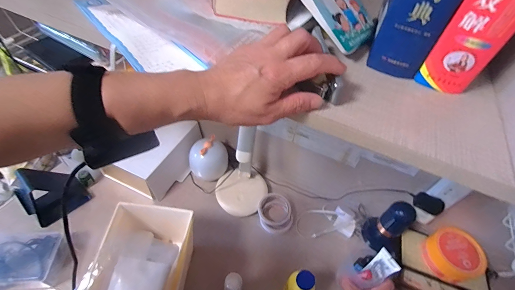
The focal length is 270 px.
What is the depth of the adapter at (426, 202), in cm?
59.8
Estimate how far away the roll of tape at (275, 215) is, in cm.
73.8
